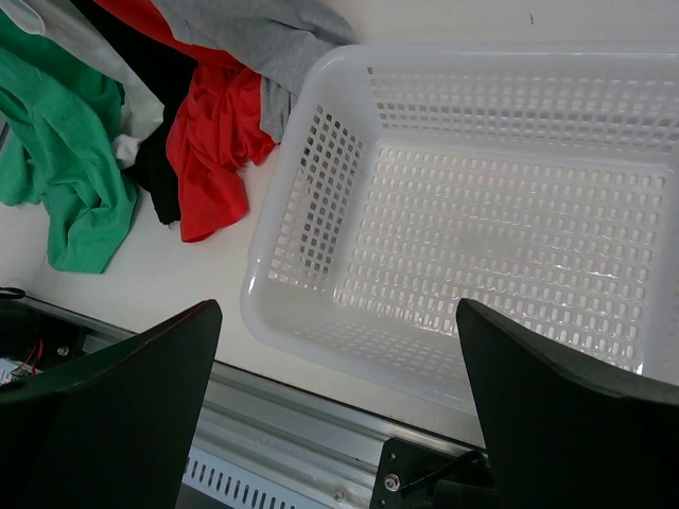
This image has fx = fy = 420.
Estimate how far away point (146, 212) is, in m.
0.54
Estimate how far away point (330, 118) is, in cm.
38.3
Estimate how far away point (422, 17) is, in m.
0.46
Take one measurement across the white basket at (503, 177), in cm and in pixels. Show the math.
Actual size ≈ 26.7 cm
Edge pixels: (460, 48), (460, 408)
Apparent size = 408 − 48 = 360 px
